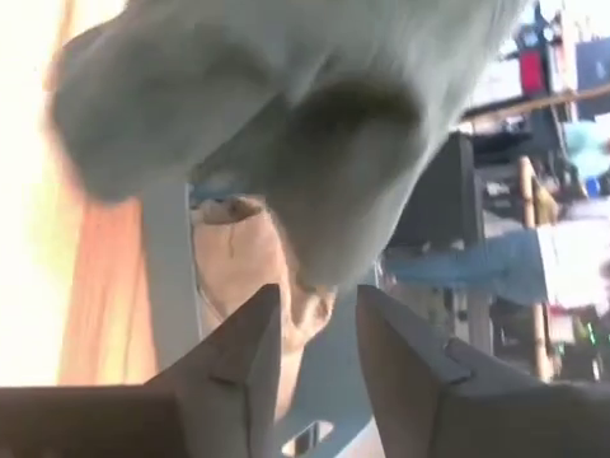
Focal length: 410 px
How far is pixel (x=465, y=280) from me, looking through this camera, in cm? 229.9 cm
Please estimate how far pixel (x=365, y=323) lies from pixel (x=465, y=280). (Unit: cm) 237.8 cm
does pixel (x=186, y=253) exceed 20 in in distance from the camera No
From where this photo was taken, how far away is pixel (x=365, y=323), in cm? 9.7 cm
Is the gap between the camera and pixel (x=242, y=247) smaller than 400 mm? Yes
